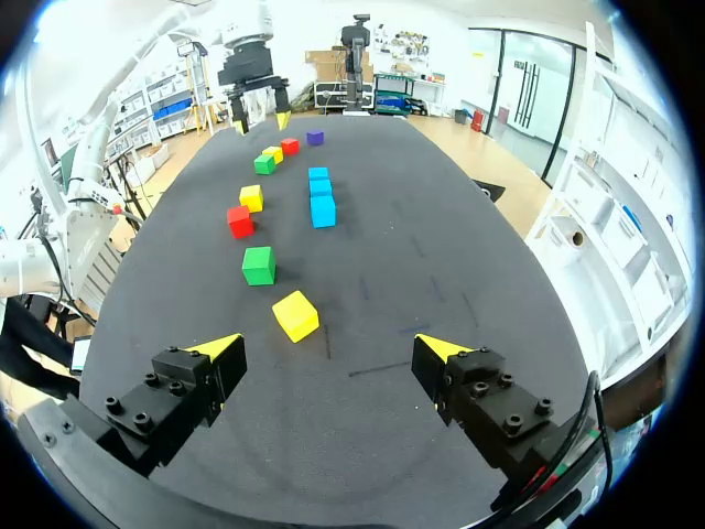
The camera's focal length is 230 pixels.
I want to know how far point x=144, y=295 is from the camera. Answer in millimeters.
About 230 millimeters.
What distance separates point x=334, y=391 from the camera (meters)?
Approximately 0.175 meters.
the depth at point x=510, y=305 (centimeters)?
Point x=510, y=305 sits about 22.3 centimeters away.
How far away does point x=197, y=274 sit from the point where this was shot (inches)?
Its depth is about 10.1 inches.
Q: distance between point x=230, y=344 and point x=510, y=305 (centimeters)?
Around 29.1 centimeters, point to point.
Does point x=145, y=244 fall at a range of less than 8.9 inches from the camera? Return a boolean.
false
